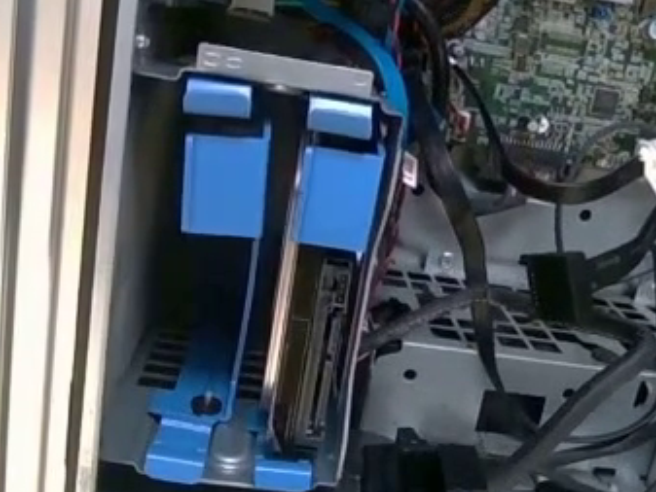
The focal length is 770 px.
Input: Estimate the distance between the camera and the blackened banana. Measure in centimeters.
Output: Not in view.
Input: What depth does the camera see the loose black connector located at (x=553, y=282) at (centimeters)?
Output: 15.6
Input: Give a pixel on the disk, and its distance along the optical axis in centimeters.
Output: (x=316, y=341), 21.8 centimeters
